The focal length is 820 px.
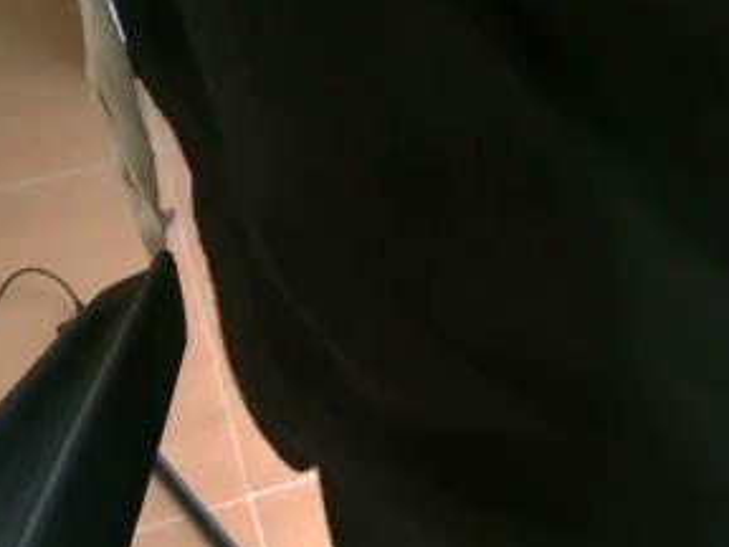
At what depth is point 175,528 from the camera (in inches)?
48.56

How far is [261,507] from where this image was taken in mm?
1243

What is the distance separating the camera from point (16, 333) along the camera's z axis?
1.50m

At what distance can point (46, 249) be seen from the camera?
1638 millimetres

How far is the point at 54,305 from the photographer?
5.054ft
